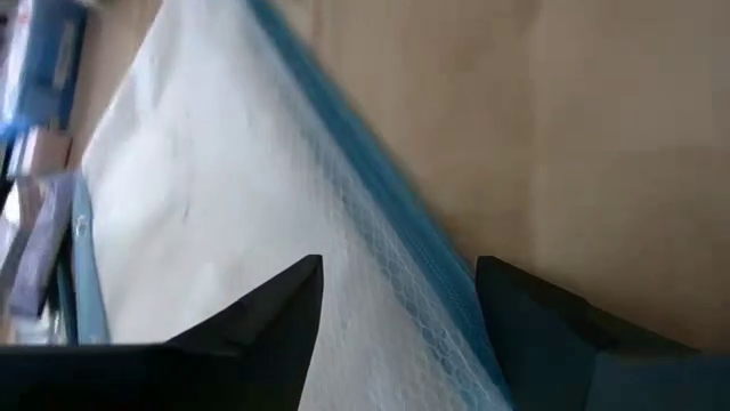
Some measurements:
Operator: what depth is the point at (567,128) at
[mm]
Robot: ~110 mm
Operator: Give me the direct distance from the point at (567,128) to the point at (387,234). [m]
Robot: ~0.068 m
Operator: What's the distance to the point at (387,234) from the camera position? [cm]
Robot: ~13.8 cm
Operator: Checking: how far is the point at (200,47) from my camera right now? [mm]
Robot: ~246 mm
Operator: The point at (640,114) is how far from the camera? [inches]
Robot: ~3.9 in
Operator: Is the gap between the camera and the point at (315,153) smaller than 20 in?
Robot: yes
